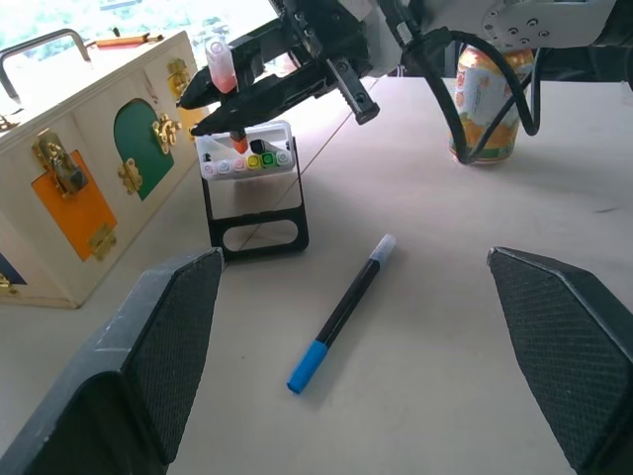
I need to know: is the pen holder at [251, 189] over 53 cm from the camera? No.
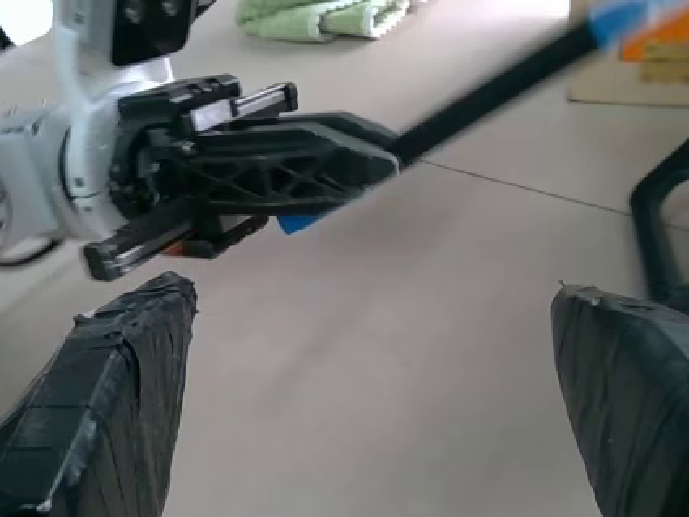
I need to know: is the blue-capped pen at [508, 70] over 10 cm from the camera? Yes.
